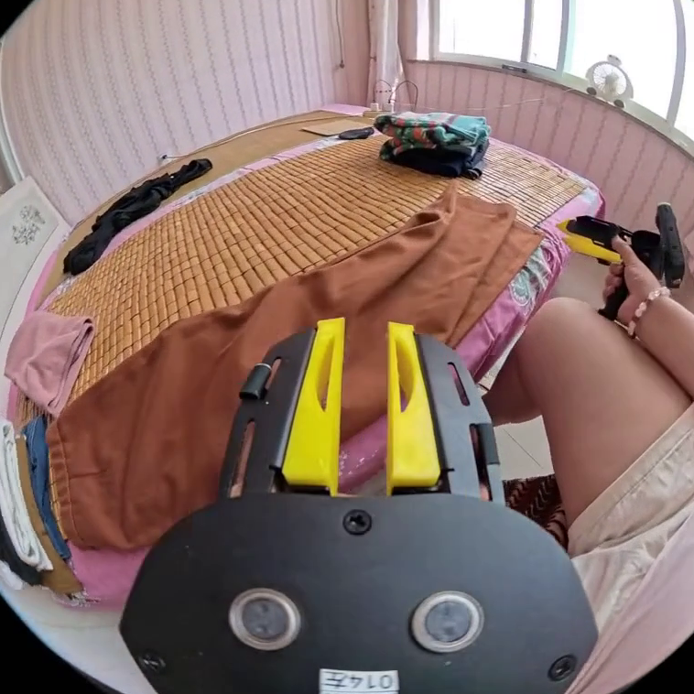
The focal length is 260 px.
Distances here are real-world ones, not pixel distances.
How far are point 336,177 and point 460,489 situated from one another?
85.3 cm

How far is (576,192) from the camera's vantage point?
569 millimetres

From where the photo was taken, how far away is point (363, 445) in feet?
1.010

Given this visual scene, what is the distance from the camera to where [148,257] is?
0.586m

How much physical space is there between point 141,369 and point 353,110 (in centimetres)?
203.3

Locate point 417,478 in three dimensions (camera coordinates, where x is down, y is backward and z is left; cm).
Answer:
(3.6, -6.3, -1.8)

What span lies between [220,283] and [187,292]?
0.080 meters

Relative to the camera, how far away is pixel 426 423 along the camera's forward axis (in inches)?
2.98

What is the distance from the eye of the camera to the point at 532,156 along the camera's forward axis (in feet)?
2.469

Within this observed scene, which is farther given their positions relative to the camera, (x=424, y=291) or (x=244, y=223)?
(x=244, y=223)

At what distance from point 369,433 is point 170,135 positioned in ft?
7.226

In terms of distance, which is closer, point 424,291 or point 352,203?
point 424,291

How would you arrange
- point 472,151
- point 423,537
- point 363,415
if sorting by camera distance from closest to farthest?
point 423,537, point 363,415, point 472,151

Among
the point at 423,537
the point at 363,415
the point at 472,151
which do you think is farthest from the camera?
the point at 472,151

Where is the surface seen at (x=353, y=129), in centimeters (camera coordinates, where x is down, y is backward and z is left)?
(-110.0, -101.1, -1.4)

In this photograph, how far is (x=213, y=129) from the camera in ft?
4.295

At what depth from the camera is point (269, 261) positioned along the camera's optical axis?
49.6 cm

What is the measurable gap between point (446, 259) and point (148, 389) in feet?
1.732

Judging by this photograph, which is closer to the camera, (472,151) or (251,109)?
(472,151)

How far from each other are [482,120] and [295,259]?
33.53 inches

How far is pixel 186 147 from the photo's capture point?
1.300 metres

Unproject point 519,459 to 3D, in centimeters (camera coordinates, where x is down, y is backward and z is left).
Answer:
(39.1, -69.5, -56.2)

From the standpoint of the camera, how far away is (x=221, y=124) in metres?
1.306
